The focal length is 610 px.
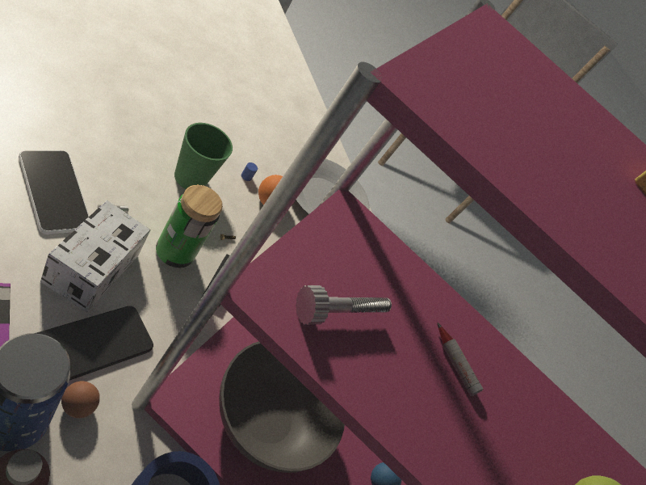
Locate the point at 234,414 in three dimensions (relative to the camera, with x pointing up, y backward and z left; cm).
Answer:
(-22.8, -81.0, 11.7)

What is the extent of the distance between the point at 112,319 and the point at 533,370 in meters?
0.544

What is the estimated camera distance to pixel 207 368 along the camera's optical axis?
0.837 metres

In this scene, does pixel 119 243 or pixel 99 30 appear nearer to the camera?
pixel 119 243

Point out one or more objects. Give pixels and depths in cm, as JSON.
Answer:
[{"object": "cup", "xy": [206, 145], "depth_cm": 103.1}, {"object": "phone", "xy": [102, 339], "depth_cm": 79.9}, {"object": "ball", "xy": [80, 399], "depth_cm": 71.0}, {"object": "box", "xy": [94, 255], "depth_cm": 79.4}]

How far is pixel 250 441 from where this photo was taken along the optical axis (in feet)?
2.625

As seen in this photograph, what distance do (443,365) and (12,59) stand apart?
33.43 inches

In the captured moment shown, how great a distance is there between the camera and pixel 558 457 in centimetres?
66.9

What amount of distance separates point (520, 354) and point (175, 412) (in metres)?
0.436

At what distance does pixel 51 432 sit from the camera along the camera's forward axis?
0.714 m

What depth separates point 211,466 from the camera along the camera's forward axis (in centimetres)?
76.2

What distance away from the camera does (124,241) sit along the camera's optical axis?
0.828m

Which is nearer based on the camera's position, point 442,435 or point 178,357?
point 442,435

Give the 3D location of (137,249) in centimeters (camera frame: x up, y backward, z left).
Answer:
(-1.0, -86.5, 26.2)

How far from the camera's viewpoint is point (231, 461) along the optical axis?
2.553 ft

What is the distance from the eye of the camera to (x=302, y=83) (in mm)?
1373

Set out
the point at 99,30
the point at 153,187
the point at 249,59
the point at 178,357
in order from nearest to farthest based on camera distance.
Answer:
the point at 178,357 → the point at 153,187 → the point at 99,30 → the point at 249,59

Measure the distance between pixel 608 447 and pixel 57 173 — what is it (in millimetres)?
832
